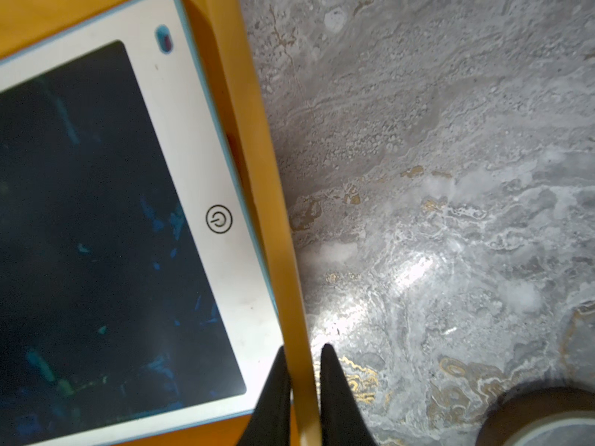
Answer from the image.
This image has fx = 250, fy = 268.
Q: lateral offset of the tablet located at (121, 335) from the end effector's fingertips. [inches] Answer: left: 4.1
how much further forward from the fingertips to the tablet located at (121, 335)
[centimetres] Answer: 3.4
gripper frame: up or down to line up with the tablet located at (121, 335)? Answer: down
